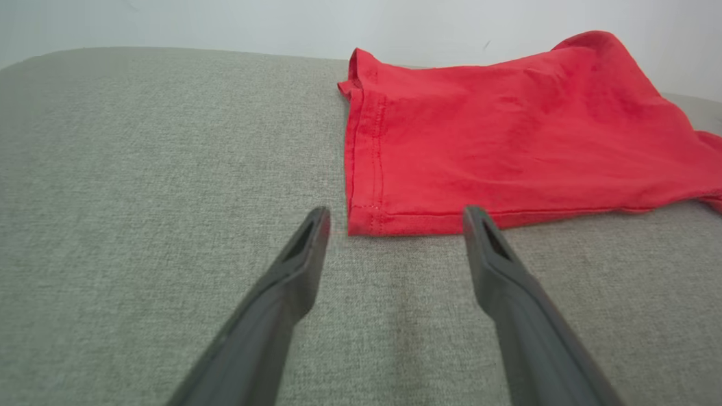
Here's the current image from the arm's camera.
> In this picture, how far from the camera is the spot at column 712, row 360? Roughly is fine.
14cm
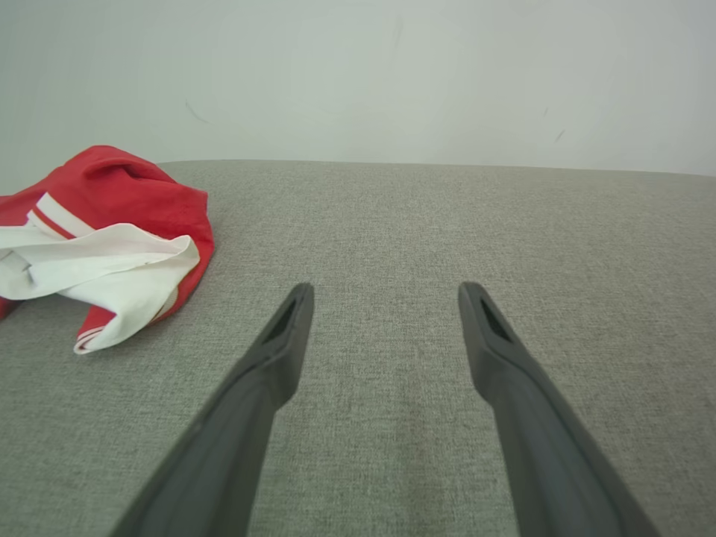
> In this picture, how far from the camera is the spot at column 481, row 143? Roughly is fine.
56cm
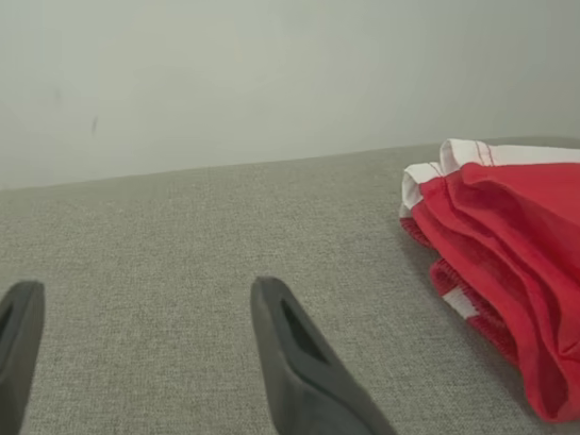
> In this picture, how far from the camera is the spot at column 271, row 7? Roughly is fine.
52cm
